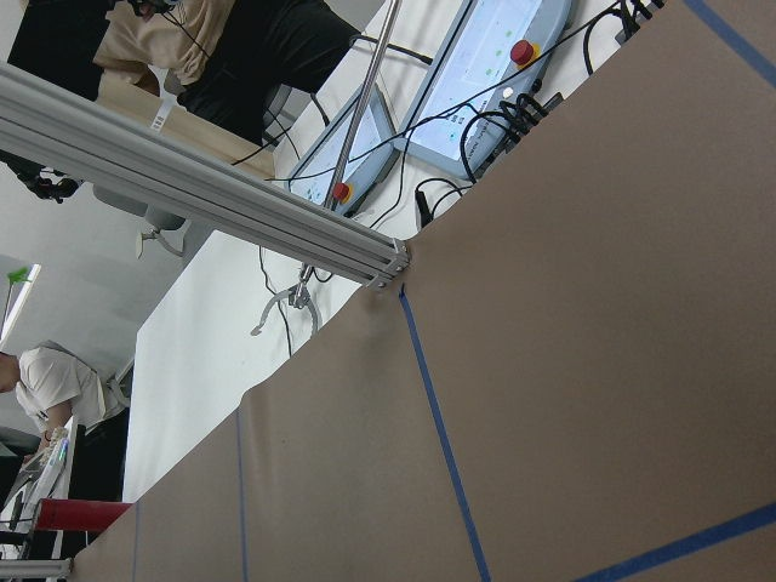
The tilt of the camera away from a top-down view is 53 degrees.
